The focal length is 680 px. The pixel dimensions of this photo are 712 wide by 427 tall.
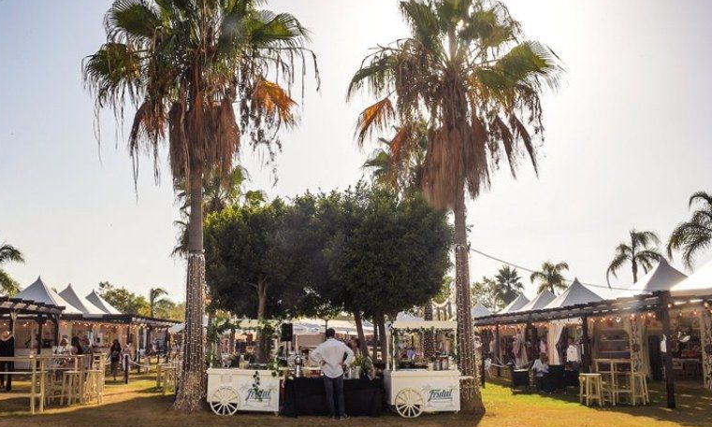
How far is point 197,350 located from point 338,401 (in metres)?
3.18

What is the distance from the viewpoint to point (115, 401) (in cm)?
1697

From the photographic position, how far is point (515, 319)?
29.2 m

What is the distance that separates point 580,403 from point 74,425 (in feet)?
39.4

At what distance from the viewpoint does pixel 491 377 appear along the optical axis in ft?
97.8

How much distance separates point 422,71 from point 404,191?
3.95 m

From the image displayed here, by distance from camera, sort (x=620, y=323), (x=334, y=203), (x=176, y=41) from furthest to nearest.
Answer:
(x=620, y=323) > (x=334, y=203) > (x=176, y=41)

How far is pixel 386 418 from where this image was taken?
14101mm

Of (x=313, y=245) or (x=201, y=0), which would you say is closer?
(x=201, y=0)

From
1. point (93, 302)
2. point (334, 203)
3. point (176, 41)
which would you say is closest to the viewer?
point (176, 41)

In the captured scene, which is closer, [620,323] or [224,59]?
[224,59]

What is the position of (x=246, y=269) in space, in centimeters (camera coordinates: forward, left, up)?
(2377, 382, -196)

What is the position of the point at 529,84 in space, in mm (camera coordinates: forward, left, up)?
(15952, -4023, 3002)

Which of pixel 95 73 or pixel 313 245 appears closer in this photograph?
pixel 95 73

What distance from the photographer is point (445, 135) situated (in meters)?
15.6

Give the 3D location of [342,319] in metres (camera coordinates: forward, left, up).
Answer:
(29.71, 0.57, -4.60)

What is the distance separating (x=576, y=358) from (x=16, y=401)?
17.5m

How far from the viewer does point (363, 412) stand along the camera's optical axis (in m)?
14.2

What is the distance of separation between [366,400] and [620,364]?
48.1ft

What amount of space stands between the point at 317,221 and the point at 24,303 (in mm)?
9133

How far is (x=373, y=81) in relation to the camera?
1642cm

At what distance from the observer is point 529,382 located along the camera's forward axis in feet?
70.8

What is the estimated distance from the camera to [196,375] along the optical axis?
565 inches
